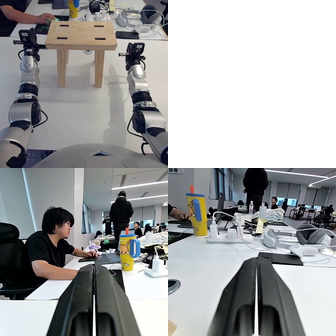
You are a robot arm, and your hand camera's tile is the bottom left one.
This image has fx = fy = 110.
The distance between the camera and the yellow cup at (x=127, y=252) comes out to 22.3 in.
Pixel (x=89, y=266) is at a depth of 3.4 in.
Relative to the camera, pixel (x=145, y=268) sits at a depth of 21.2 in.
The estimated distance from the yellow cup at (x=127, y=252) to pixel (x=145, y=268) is 5.1 in.
